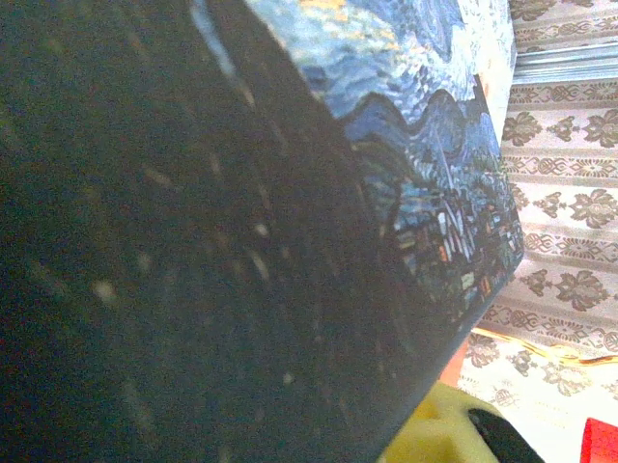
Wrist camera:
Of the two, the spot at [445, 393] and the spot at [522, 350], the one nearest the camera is the spot at [445, 393].
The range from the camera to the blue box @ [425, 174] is 8.3 cm.
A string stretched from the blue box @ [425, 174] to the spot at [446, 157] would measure 1.4 cm.
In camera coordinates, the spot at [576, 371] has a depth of 59.4 cm.
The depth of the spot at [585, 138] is 65.2 cm.
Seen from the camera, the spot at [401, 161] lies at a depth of 7.5 cm.
